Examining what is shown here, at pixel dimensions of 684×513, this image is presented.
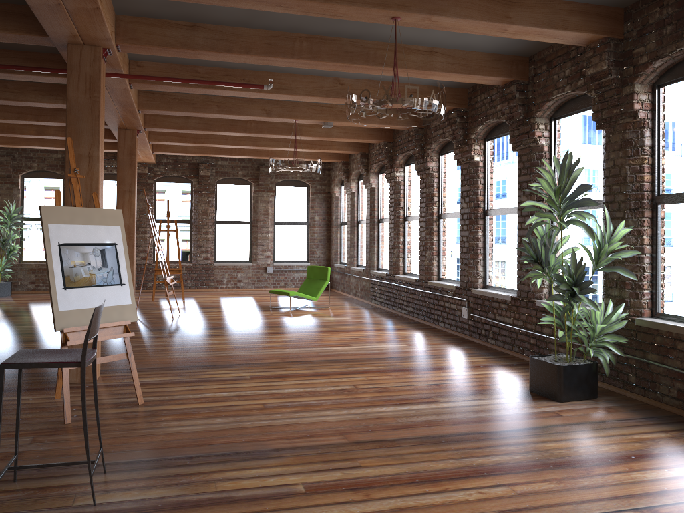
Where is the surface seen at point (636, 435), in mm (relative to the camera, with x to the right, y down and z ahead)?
(2043, 1427, 4099)

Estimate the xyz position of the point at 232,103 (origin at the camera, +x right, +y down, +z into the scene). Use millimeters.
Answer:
(-1605, -1840, 8646)

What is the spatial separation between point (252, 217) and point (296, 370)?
9488 millimetres

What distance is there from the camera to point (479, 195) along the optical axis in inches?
312

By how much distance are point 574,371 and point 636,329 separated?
674 millimetres

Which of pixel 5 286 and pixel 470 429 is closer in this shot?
pixel 470 429

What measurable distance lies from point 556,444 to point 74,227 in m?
3.85

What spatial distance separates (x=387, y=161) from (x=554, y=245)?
5624 mm

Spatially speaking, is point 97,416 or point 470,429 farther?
point 470,429

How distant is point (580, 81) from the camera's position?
18.9 ft

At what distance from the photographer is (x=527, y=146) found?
22.0 feet

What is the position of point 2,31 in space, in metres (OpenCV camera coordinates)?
(-3.00, -1.74, 5.23)

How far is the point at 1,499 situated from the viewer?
3.00 metres

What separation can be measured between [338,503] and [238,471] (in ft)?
2.29

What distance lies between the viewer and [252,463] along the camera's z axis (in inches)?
138

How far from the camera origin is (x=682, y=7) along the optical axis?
4591 millimetres

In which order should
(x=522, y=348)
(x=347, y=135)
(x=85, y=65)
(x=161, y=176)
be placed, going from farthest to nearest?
(x=161, y=176) → (x=347, y=135) → (x=522, y=348) → (x=85, y=65)

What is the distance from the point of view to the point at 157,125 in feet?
32.1

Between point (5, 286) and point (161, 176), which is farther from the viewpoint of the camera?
point (161, 176)

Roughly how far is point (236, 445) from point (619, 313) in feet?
11.0

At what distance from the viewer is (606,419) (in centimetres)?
446

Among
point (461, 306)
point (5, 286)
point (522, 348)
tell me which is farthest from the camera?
point (5, 286)

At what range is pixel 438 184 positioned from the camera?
9.37 meters
